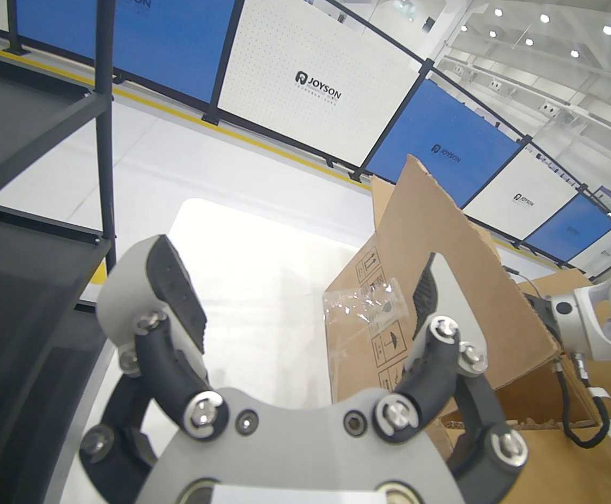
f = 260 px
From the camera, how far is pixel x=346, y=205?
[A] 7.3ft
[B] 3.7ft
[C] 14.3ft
[A]
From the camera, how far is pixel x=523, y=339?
0.5ft
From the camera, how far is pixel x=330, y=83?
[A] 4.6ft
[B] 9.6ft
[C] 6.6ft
[C]
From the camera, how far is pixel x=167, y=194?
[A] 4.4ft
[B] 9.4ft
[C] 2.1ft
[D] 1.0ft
[A]
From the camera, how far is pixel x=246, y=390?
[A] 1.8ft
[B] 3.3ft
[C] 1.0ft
[C]
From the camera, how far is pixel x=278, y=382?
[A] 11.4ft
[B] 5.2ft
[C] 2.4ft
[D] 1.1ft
[D]
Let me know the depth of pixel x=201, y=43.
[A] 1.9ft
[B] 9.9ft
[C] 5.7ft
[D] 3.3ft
[C]
